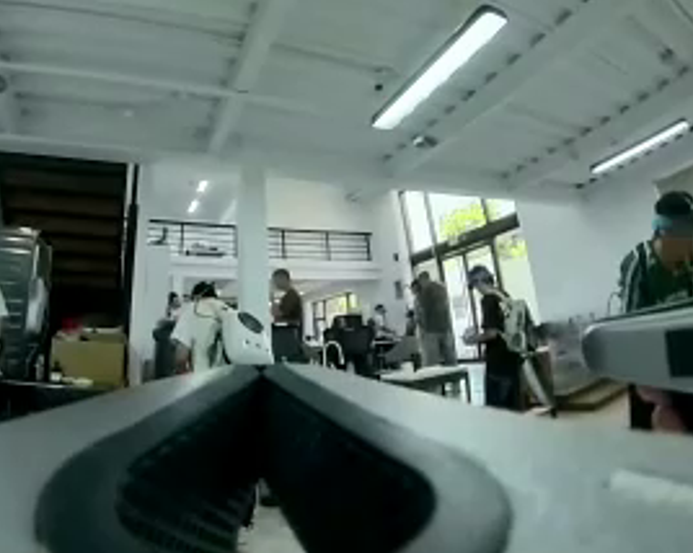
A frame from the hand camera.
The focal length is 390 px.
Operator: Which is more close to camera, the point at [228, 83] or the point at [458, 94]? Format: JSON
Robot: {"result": "point at [228, 83]"}
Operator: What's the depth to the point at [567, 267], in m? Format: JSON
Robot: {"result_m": 5.52}
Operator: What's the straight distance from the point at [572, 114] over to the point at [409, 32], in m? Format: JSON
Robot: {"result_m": 2.19}
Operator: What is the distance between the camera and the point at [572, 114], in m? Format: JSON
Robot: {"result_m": 3.37}
